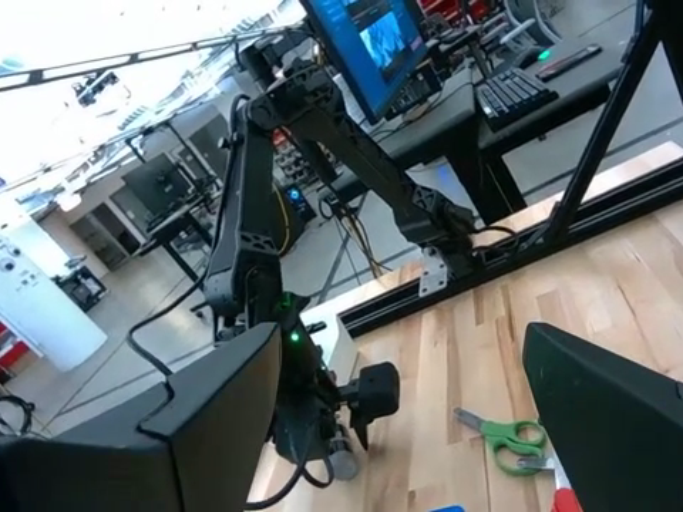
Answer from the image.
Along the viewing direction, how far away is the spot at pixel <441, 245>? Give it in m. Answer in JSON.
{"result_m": 0.712}

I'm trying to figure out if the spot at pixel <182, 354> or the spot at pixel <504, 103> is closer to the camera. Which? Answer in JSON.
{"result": "spot at pixel <504, 103>"}

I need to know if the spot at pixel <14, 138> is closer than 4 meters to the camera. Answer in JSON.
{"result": false}

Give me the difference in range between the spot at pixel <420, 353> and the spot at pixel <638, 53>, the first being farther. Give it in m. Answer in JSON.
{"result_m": 0.131}

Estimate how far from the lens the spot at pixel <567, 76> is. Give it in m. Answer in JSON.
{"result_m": 1.100}

